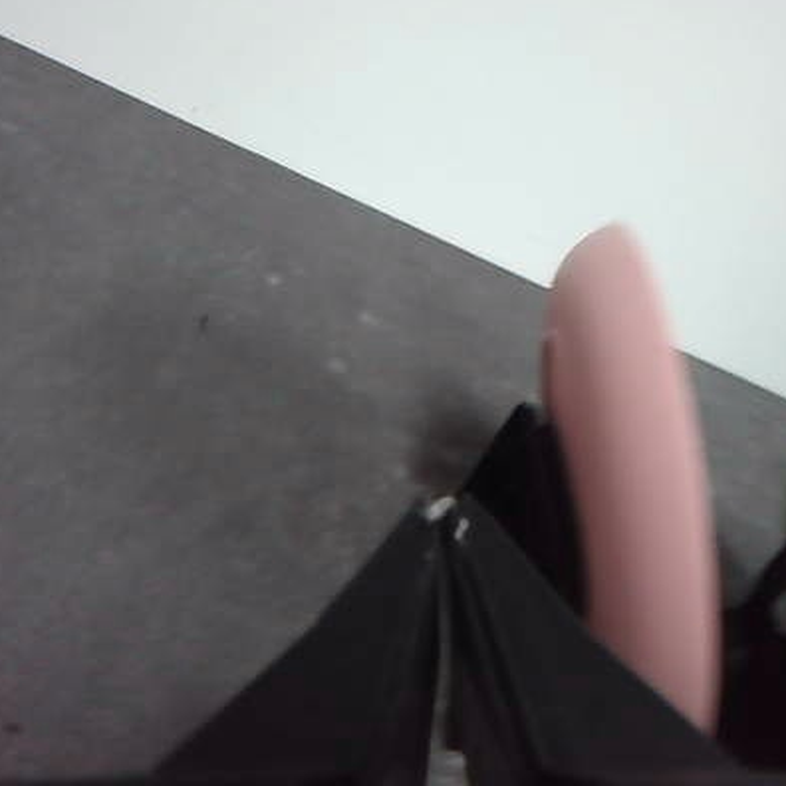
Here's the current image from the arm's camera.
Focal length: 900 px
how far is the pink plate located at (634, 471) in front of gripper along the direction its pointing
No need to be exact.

Roughly 14 centimetres.

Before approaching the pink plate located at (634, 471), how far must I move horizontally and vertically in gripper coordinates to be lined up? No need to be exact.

6 centimetres right, 7 centimetres down.

